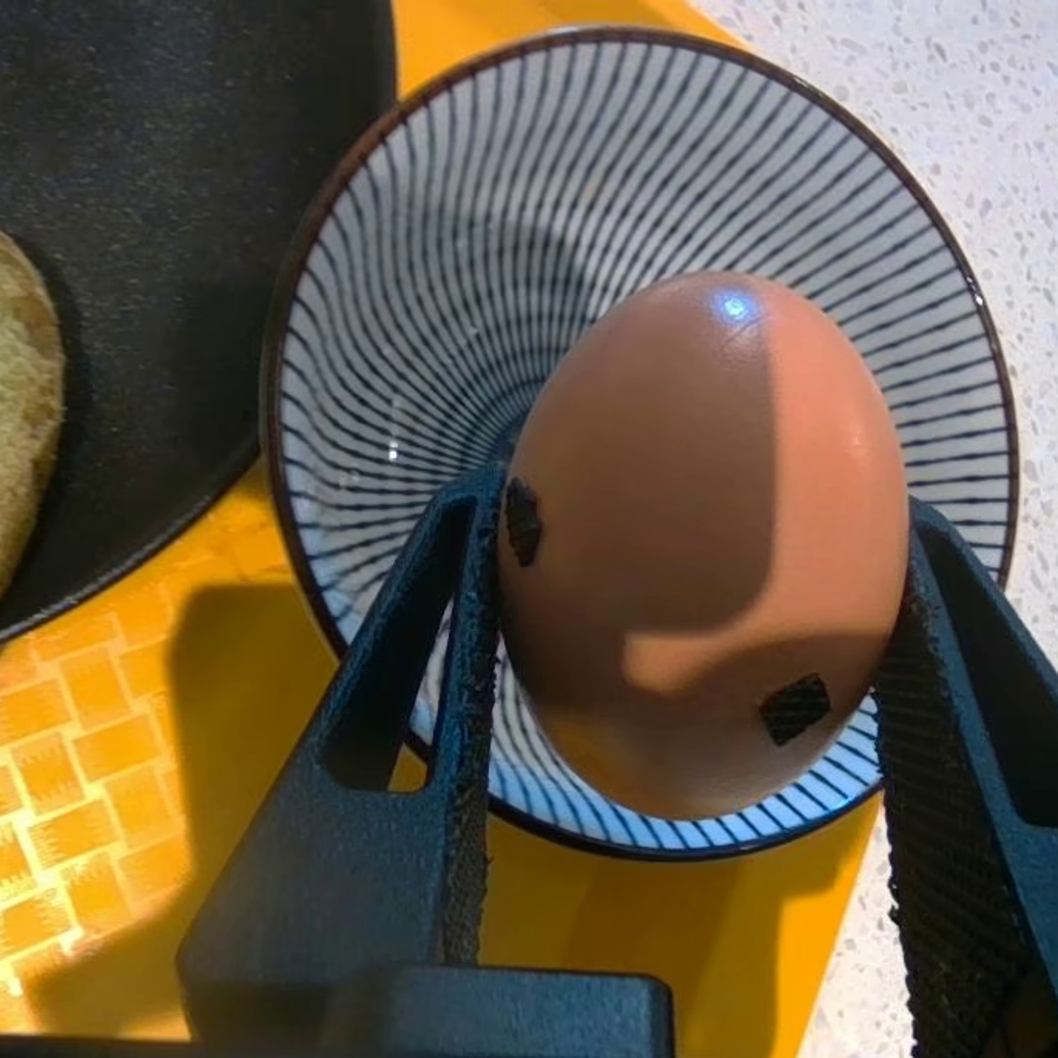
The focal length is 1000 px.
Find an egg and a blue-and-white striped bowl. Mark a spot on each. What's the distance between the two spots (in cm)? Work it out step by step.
Egg: pixel (705, 495), depth ~ 8.9 cm
Blue-and-white striped bowl: pixel (617, 159), depth ~ 15.6 cm
Offset in the image plane ~ 5.8 cm
Depth offset = 15.6 - 8.9 = 6.7 cm
Total distance = sqrt(offset in the image plane**2 + depth offset**2) = sqrt(5.8**2 + 6.7**2) = 8.9 cm
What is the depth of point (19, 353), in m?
0.135
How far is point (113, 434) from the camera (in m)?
0.153
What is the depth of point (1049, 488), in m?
0.249
